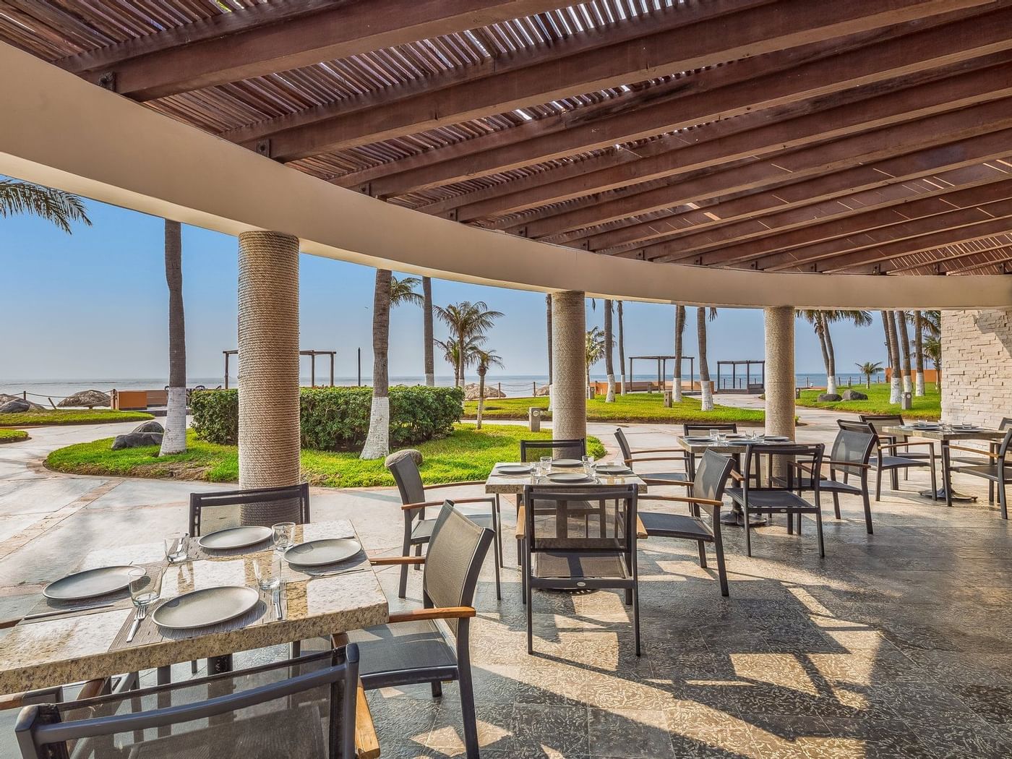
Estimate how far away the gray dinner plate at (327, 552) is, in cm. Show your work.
Edge pixels: (284, 559), (361, 546)
Actual size ≈ 29.7 cm
Size in pixels = sqrt((361 - 284)^2 + (559 - 546)^2) = 78 px
Focal length ≈ 550 px
Depth = focal length * actual size / size in pixels = 550 * 29.7 / 78 = 209.4 cm
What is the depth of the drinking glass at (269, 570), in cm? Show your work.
Edge pixels: (269, 550), (269, 590)
Actual size ≈ 14.1 cm
Size in pixels = 590 - 550 = 40 px
Depth = focal length * actual size / size in pixels = 550 * 14.1 / 40 = 193.9 cm
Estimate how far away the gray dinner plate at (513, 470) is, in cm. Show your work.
Edge pixels: (495, 469), (532, 469)
Actual size ≈ 25.8 cm
Size in pixels = 532 - 495 = 37 px
Depth = focal length * actual size / size in pixels = 550 * 25.8 / 37 = 383.5 cm
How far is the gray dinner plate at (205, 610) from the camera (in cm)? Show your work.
Edge pixels: (152, 620), (259, 595)
Actual size ≈ 32.5 cm
Size in pixels = sqrt((259 - 152)^2 + (620 - 595)^2) = 110 px
Depth = focal length * actual size / size in pixels = 550 * 32.5 / 110 = 162.5 cm
